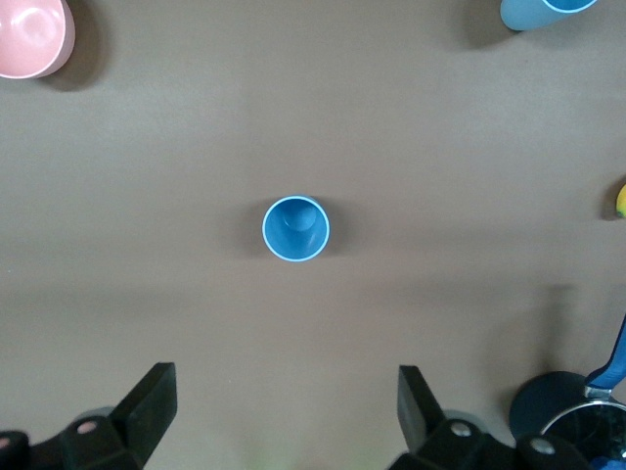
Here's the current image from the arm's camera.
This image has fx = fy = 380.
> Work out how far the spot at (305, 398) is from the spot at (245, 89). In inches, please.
19.0 inches
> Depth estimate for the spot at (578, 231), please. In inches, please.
21.8 inches
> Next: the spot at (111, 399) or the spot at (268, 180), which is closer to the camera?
the spot at (268, 180)
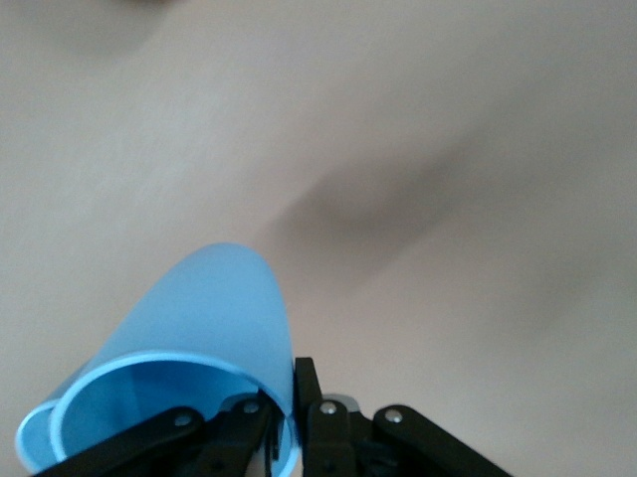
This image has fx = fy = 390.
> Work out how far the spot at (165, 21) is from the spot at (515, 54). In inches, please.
11.4 inches
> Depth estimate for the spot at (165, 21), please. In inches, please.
11.9 inches
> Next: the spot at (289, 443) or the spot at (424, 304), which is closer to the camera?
the spot at (289, 443)
